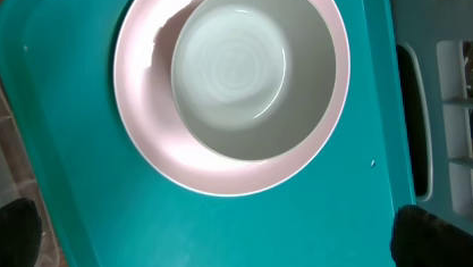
Q1. In 3D, how far are the fingertips from the bowl at column 253, row 64 (mm)?
A1. 208 millimetres

